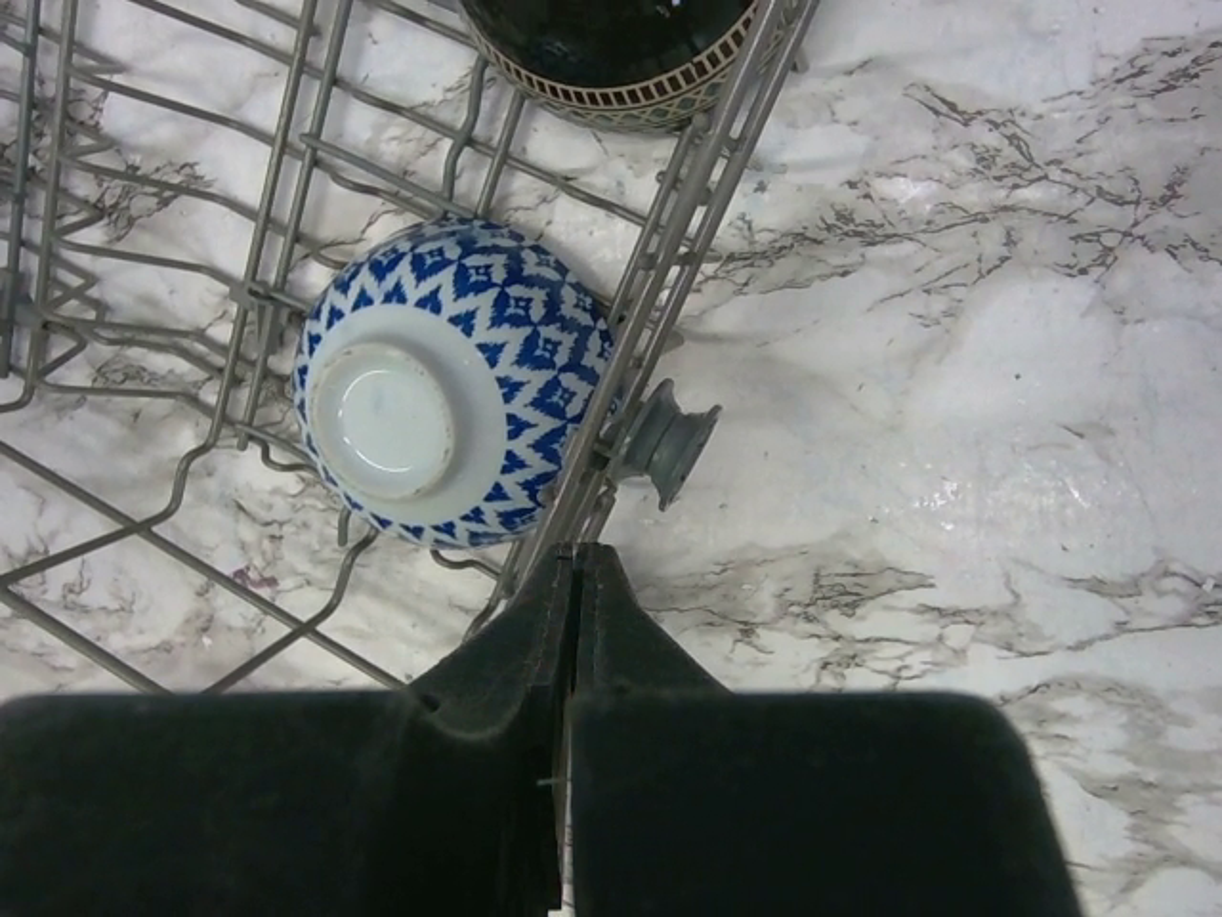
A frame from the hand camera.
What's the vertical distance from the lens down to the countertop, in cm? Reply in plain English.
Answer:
The camera is 25.2 cm above the countertop.
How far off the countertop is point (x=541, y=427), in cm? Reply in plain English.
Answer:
Point (x=541, y=427) is 5.6 cm above the countertop.
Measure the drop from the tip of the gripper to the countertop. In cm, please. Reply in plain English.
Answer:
The tool tip's height over the countertop is 12.2 cm.
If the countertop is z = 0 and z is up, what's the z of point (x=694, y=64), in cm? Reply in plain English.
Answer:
Point (x=694, y=64) is 4.9 cm above the countertop.
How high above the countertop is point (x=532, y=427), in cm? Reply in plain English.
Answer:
Relative to the countertop, the height of point (x=532, y=427) is 5.8 cm.
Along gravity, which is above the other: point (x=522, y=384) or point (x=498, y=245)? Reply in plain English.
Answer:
Of point (x=522, y=384) and point (x=498, y=245), point (x=522, y=384) is higher.
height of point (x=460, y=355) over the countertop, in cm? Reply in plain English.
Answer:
Measured up from the countertop, point (x=460, y=355) is at 6.3 cm.
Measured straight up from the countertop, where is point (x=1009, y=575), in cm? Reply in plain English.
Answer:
Measured up from the countertop, point (x=1009, y=575) is at 0.0 cm.
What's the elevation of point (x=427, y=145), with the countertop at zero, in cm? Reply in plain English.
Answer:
Relative to the countertop, the height of point (x=427, y=145) is 0.0 cm.
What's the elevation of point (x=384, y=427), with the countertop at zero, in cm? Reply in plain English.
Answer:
Relative to the countertop, the height of point (x=384, y=427) is 7.0 cm.
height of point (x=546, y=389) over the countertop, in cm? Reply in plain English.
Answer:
Point (x=546, y=389) is 5.4 cm above the countertop.
